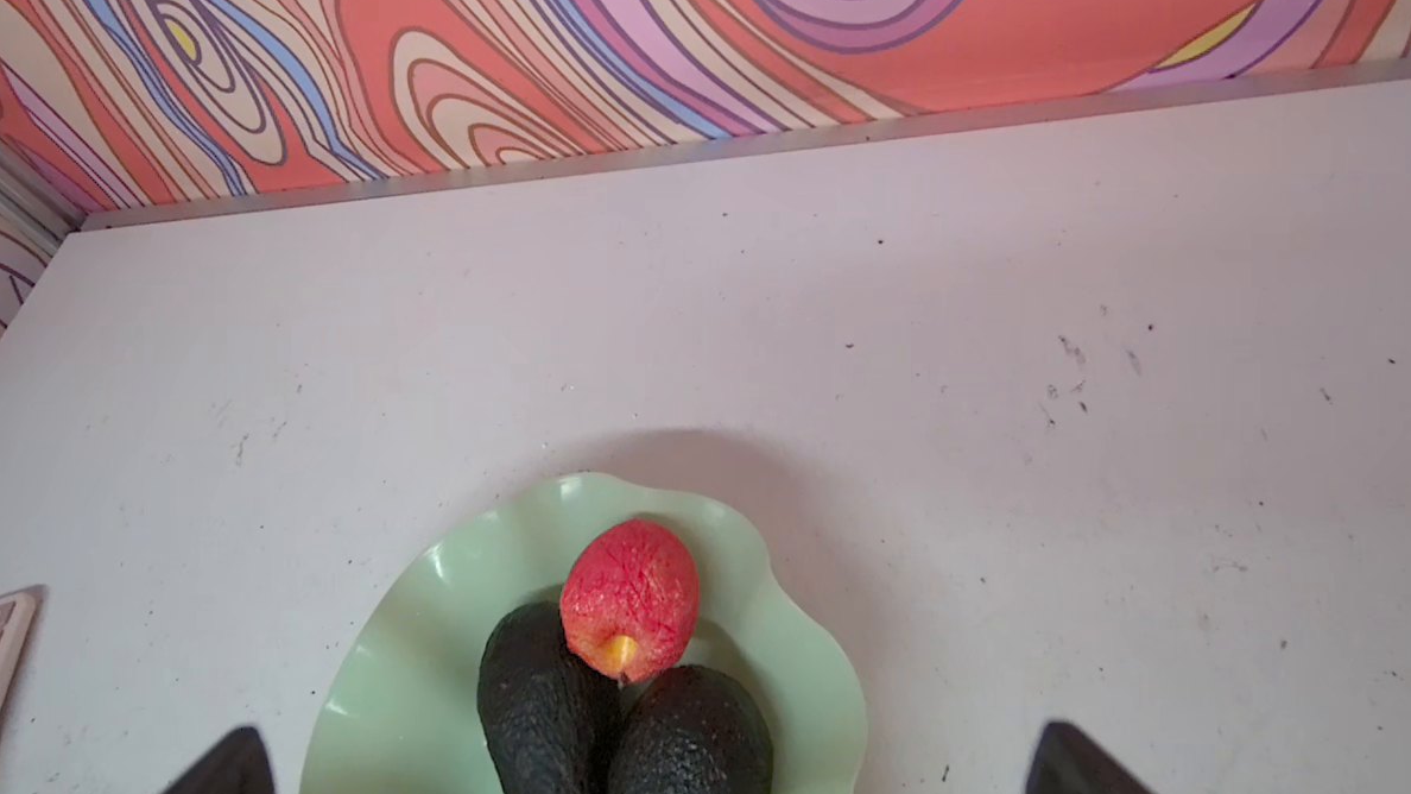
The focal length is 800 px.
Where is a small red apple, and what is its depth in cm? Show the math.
Location: (631, 591)
Endpoints: (573, 570), (693, 630)
Span in the image = sqrt((693 - 573)^2 + (630 - 570)^2) = 134 px
True span ≈ 5.2 cm
Depth = focal length * true span / span in the image = 800 * 5.2 / 134 = 31.0 cm
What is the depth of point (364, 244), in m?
0.606
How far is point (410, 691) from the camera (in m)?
0.360
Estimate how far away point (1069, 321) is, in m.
0.410
